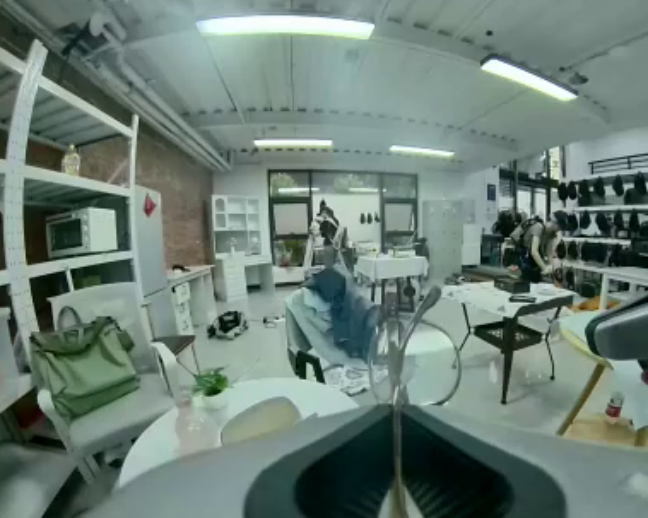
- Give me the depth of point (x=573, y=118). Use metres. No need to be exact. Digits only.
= 2.3
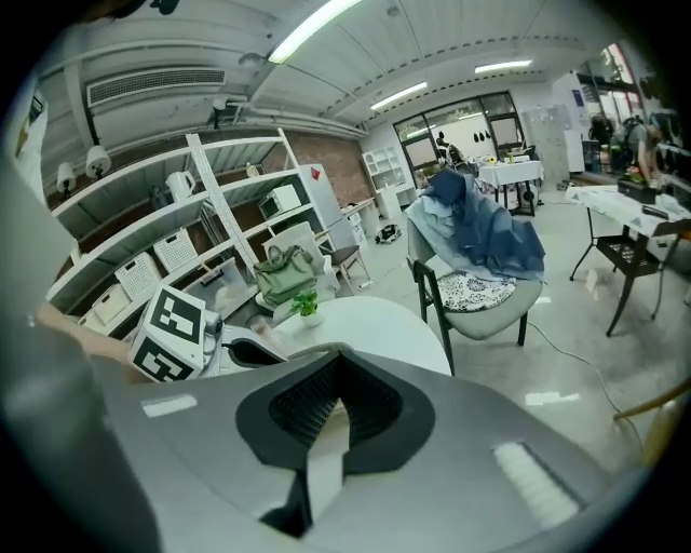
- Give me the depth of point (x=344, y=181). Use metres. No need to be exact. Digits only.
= 3.4
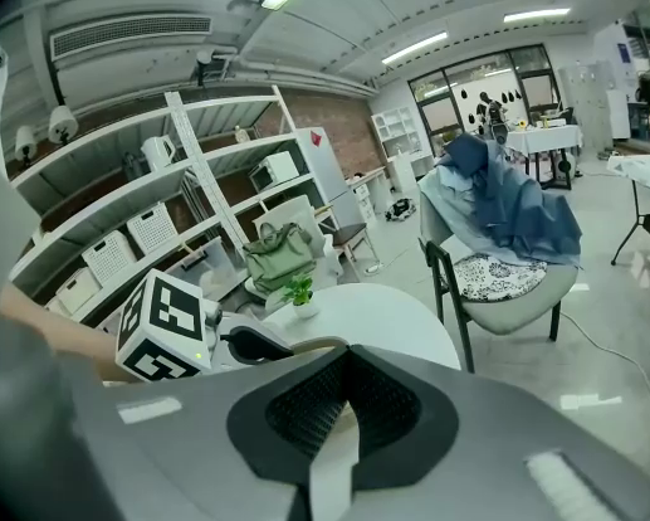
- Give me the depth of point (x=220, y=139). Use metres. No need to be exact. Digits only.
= 1.7
